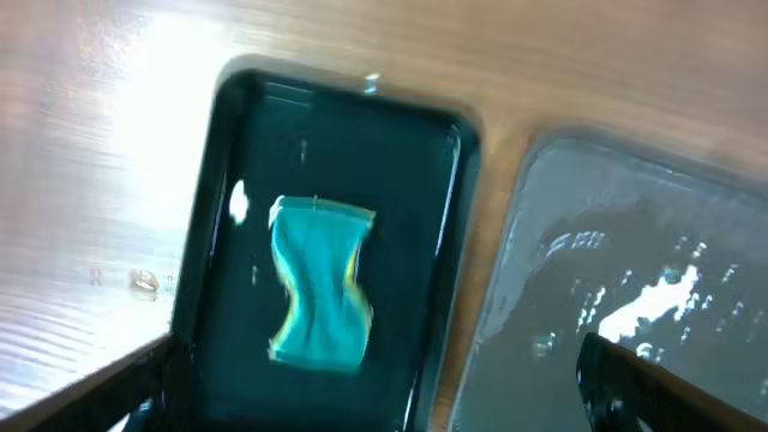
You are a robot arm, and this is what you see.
distance camera the green sponge located at (321, 227)
In centimetres, please.
Roughly 27.6 cm from the viewpoint.
Does the end effector need a leftward or rightward shift to align with the green sponge located at (321, 227)?
Looks like left.
